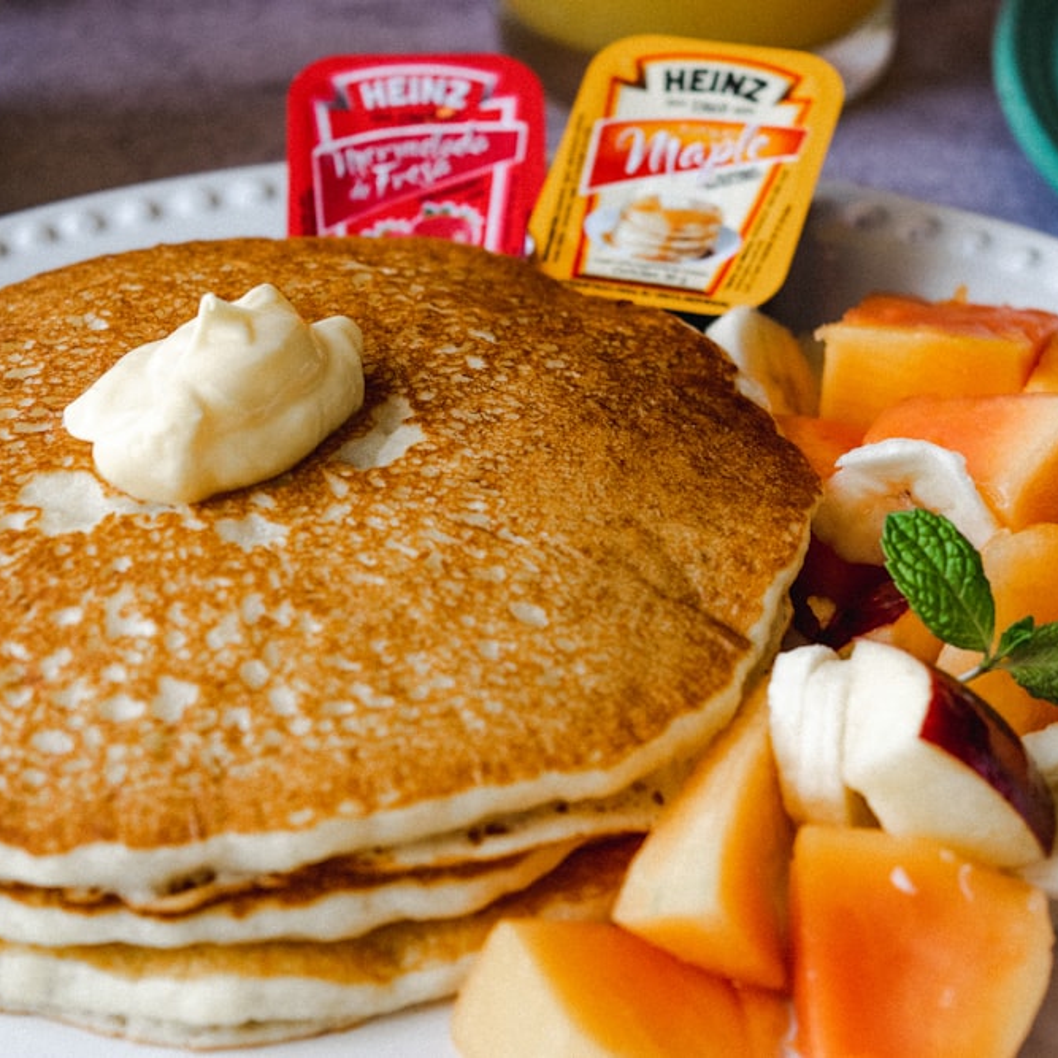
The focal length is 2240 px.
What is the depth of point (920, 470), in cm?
33.0
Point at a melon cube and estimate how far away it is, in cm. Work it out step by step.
Location: (720, 862)
Endpoints: (701, 966), (759, 687)
Apparent size = √((759 - 701)² + (966 - 687)²) = 285 px
Real size ≈ 3.6 cm
Depth = focal length × real size / apparent size = 2240 × 3.6 / 285 = 28.3 cm
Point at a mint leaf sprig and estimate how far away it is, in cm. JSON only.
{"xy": [1022, 643], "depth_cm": 29.7}
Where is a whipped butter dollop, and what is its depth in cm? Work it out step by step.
Location: (219, 398)
Endpoints: (92, 449), (359, 345)
Apparent size = √((359 - 92)² + (449 - 345)²) = 287 px
Real size ≈ 4.0 cm
Depth = focal length × real size / apparent size = 2240 × 4.0 / 287 = 31.2 cm
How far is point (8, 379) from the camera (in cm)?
33.8
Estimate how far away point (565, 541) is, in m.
0.312
